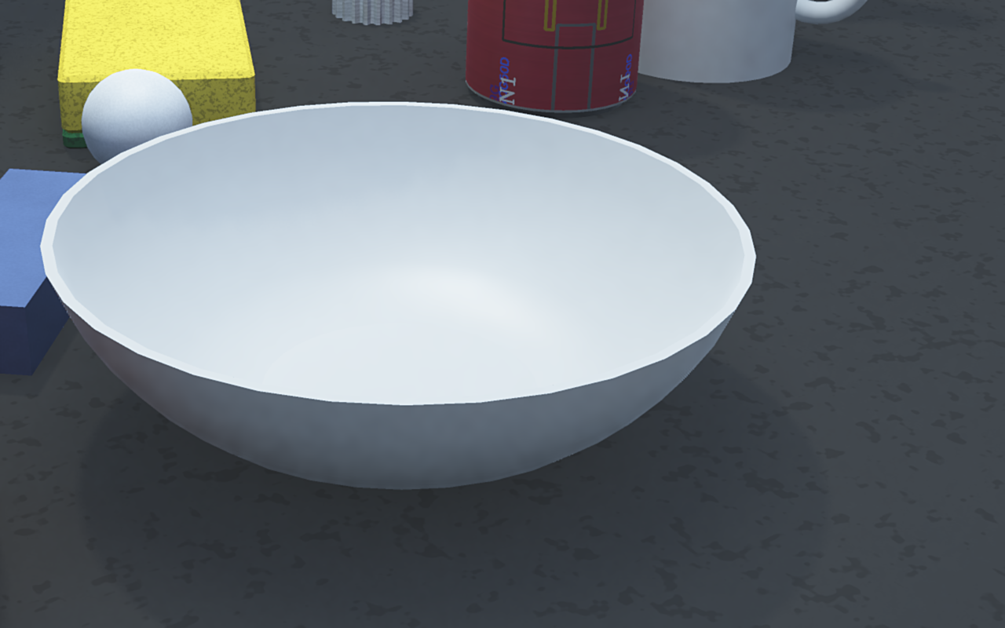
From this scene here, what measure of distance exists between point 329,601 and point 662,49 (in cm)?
40.1

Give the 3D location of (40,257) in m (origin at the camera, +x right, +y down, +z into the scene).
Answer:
(-0.140, -0.017, 0.500)

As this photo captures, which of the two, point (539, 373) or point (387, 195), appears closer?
point (539, 373)

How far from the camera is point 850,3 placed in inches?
29.16

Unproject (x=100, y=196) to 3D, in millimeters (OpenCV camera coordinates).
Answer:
(-115, -34, 474)

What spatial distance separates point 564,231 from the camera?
0.521 meters

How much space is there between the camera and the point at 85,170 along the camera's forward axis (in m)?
0.617

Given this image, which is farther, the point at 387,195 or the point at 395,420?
the point at 387,195

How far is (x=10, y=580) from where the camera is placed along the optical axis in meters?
0.396

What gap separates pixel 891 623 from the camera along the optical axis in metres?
0.396

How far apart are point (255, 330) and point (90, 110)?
14.3 cm

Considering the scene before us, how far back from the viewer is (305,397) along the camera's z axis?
1.209 ft

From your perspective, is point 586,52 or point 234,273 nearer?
point 234,273

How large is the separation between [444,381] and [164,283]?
8.8 centimetres

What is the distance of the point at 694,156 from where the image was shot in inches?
25.81

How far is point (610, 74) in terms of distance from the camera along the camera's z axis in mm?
682

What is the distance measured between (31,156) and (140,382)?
26.0cm

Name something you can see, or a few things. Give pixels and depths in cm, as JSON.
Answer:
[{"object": "ball", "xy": [132, 112], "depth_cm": 58.7}, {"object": "sponge", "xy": [160, 46], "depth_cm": 65.7}]
